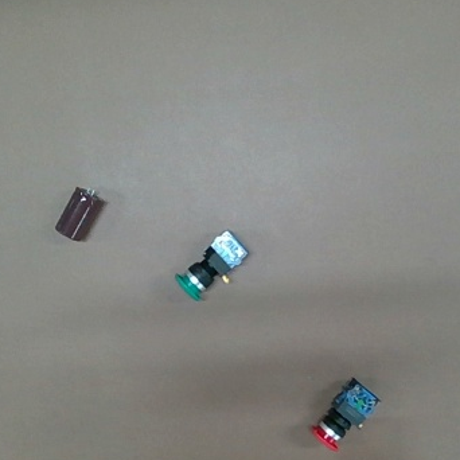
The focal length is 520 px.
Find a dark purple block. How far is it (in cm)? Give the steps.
Location: (85, 205)
Edge pixels: (68, 237), (92, 191)
Apparent size = sqrt((92 - 68)**2 + (237 - 191)**2) = 52 px
Actual size ~ 5.5 cm
Distance = focal length * actual size / apparent size = 520 * 5.5 / 52 = 55.0 cm
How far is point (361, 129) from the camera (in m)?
0.546
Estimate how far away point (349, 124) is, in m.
0.545
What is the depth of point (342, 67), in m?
0.537
